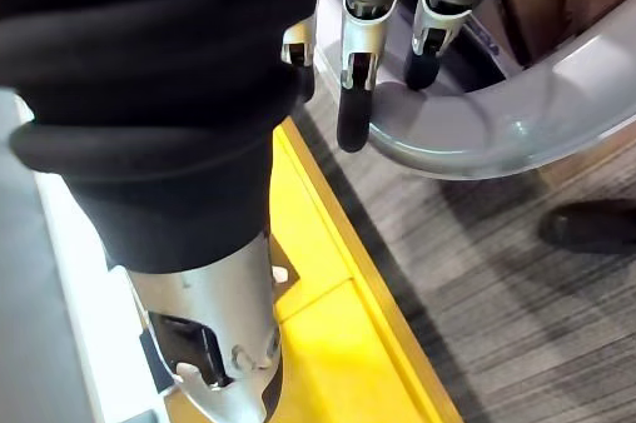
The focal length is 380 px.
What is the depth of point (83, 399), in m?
0.788
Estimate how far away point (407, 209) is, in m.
0.666
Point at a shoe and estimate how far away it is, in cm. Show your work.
Pixel: (612, 227)
Endpoints: (601, 200), (601, 253)
Size in pixels = 253 - 200 = 53 px
Actual size ≈ 7.1 cm
Depth = focal length × actual size / size in pixels = 380 × 7.1 / 53 = 50.9 cm
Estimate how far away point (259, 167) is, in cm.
6.7
